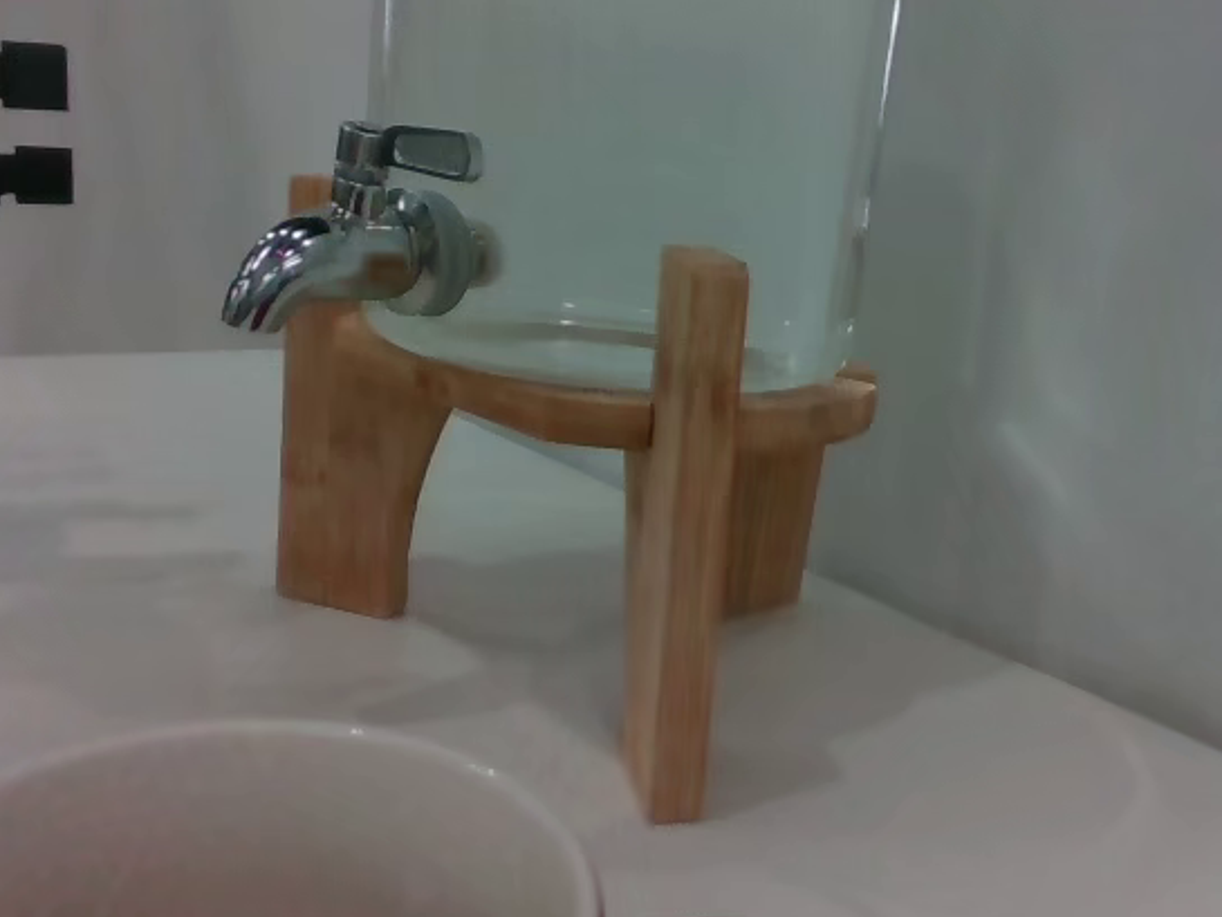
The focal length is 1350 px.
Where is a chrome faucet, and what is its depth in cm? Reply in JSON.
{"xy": [382, 243], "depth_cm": 34.6}
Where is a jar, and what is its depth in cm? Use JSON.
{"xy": [658, 28], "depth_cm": 34.1}
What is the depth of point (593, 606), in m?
0.494
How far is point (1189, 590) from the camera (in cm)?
44.0
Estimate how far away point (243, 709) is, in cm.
38.3
